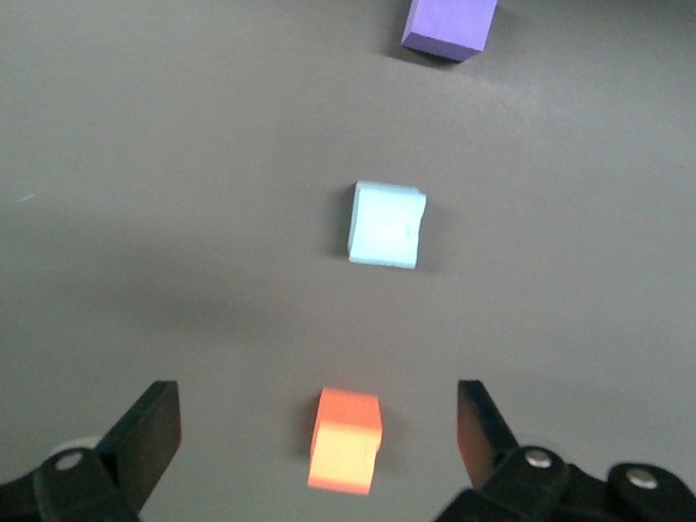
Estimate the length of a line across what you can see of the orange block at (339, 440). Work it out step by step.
Physical size: about 6.2 cm
Edges: (314, 436), (379, 447)
Size in pixels = sqrt((379 - 314)^2 + (447 - 436)^2) = 66 px
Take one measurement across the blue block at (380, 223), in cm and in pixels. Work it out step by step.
Physical size: about 5.6 cm
Edges: (352, 220), (418, 229)
Size in pixels = sqrt((418 - 352)^2 + (229 - 220)^2) = 67 px
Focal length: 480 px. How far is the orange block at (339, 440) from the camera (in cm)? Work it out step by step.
Depth = focal length * physical size / size in pixels = 480 * 6.2 / 66 = 45.1 cm
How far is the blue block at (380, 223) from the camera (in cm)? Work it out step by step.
Depth = focal length * physical size / size in pixels = 480 * 5.6 / 67 = 40.1 cm
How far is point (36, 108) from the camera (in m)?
0.439
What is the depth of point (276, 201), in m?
0.457
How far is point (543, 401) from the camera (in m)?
0.500
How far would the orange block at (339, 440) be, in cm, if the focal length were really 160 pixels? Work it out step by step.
Depth = focal length * physical size / size in pixels = 160 * 6.2 / 66 = 15.0 cm
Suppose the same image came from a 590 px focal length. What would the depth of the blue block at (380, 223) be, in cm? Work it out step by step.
Depth = focal length * physical size / size in pixels = 590 * 5.6 / 67 = 49.3 cm
